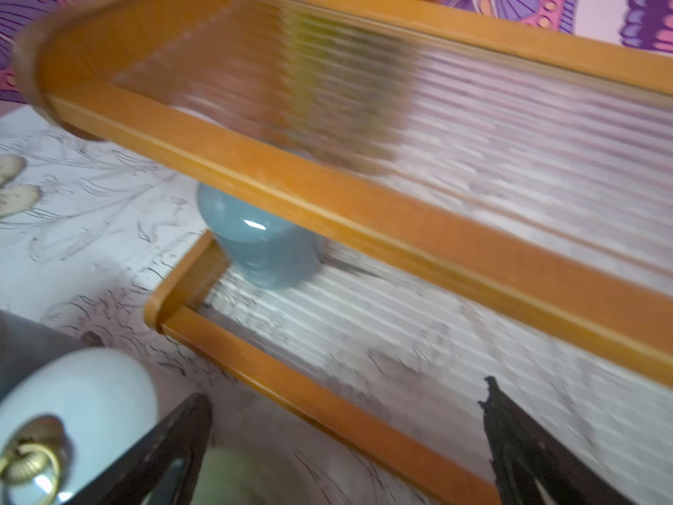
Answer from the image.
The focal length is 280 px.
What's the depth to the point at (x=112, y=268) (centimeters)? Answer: Depth: 25.4 cm.
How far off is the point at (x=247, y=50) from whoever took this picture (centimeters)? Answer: I'd say 14.0 cm.
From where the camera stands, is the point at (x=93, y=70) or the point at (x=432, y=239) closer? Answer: The point at (x=432, y=239) is the nearer one.
